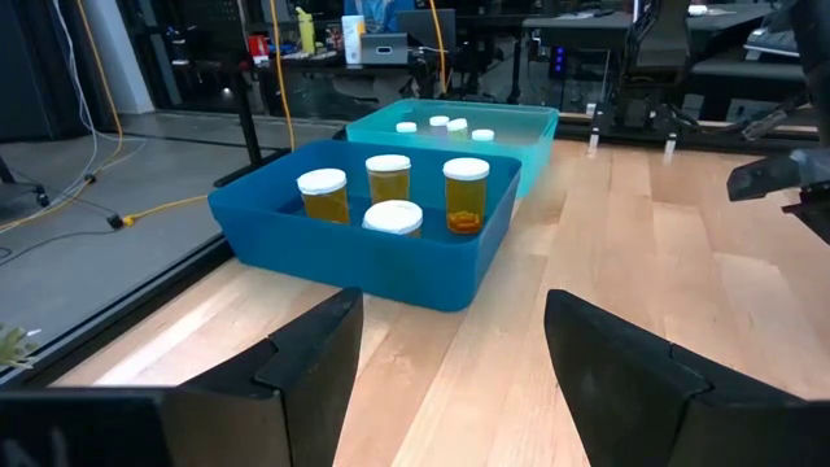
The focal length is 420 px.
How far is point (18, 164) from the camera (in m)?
3.059
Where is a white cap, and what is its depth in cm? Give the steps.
Pixel: (393, 215)
Endpoints: (365, 217), (422, 217)
Span in pixels = 422 - 365 = 57 px
Real span ≈ 4.4 cm
Distance from the camera = focal length * real span / span in pixels = 420 * 4.4 / 57 = 32.4 cm
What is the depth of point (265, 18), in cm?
237.9
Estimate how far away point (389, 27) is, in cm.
204.0
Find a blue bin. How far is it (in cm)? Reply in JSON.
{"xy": [424, 271], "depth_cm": 31.0}
